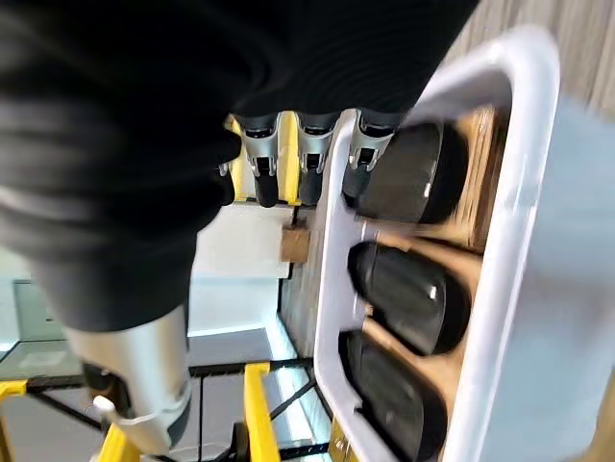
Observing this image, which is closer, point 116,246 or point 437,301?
point 116,246

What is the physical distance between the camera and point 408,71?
80 millimetres

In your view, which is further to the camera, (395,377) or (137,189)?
(395,377)

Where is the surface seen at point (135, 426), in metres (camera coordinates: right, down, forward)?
(-0.055, 0.064, 0.107)

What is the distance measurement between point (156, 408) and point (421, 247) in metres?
0.372

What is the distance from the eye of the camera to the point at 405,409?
0.390 m

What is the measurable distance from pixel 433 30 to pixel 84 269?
96 mm

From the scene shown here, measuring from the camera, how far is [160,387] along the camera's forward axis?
0.102 m

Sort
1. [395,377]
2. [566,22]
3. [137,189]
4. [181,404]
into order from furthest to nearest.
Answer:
[566,22] > [395,377] > [181,404] > [137,189]

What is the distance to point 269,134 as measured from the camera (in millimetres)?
137

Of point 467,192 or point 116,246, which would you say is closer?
point 116,246

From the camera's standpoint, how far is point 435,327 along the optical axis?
0.355 meters

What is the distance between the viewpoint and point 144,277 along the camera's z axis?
0.077m

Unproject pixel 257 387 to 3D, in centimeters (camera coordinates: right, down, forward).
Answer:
(-10.6, 41.5, 89.3)

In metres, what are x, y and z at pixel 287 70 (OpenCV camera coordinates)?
(-0.001, -0.042, 0.073)

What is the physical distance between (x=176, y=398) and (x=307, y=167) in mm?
124

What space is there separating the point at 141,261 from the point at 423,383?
0.412 meters

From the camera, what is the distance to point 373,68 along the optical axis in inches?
3.04

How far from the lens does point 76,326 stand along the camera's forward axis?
0.264ft

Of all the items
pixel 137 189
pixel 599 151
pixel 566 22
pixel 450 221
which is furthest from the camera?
pixel 566 22

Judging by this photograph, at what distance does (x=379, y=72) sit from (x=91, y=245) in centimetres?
8.1

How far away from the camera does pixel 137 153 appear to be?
0.059 metres

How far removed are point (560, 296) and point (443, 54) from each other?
0.306m
